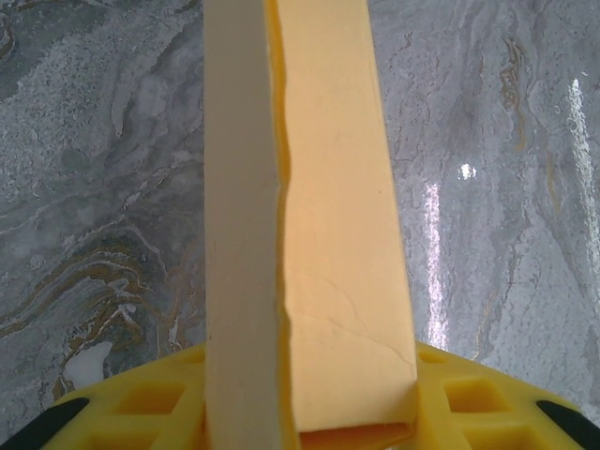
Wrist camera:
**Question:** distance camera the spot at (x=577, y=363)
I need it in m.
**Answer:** I'd estimate 0.182 m.

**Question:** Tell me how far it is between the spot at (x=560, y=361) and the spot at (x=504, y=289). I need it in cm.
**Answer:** Approximately 4.3 cm.

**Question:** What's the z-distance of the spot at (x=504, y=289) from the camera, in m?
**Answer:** It's about 0.187 m away.

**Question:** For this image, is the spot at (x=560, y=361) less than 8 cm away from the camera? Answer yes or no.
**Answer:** No.

